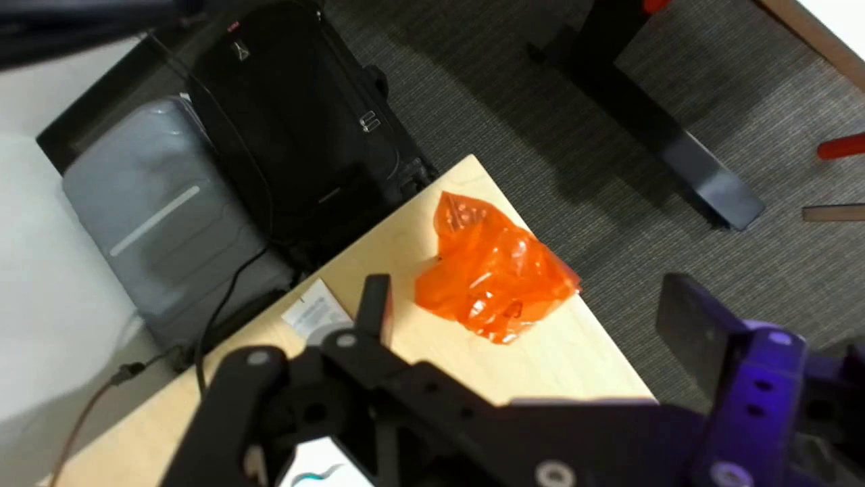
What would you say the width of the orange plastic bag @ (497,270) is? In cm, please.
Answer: 11.8 cm.
